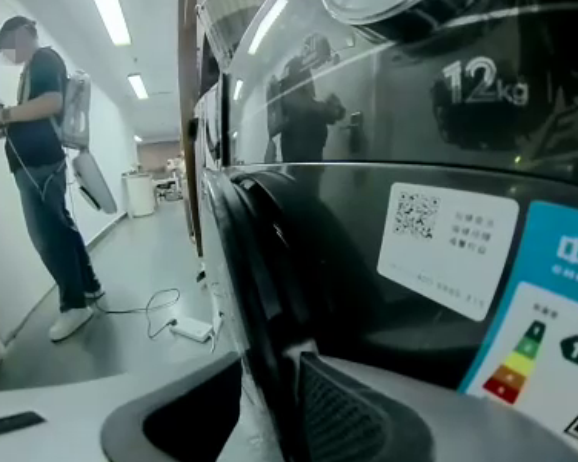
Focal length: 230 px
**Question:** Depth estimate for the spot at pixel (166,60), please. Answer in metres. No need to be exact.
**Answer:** I'd estimate 2.9m.

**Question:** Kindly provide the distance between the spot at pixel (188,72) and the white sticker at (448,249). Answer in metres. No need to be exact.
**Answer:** Estimated: 2.0m.

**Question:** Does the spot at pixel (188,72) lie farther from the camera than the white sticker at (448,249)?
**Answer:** yes

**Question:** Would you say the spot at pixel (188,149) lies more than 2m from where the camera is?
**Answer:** no

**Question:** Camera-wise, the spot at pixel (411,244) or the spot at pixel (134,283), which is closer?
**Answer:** It's the spot at pixel (411,244).

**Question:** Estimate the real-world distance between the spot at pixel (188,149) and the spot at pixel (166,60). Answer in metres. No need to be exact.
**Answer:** 2.7m or so.

